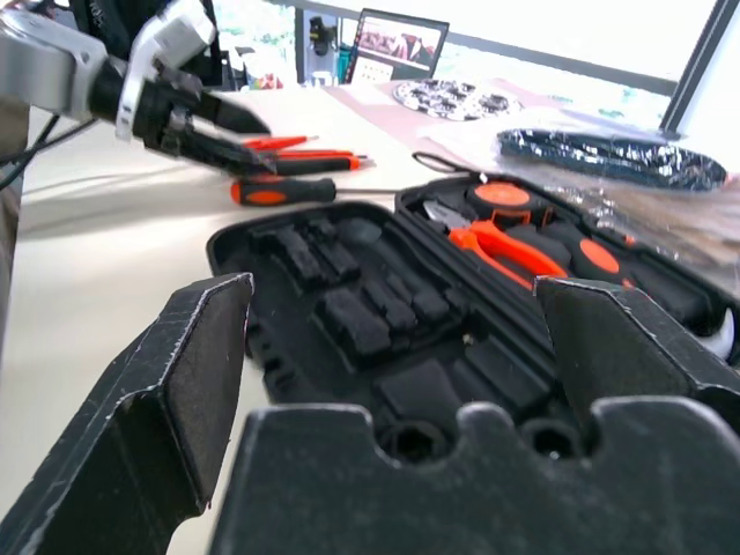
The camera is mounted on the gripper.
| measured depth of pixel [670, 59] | 78.2 cm |
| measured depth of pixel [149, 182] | 42.5 cm |
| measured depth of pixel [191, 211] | 38.8 cm |
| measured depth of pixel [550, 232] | 34.8 cm |
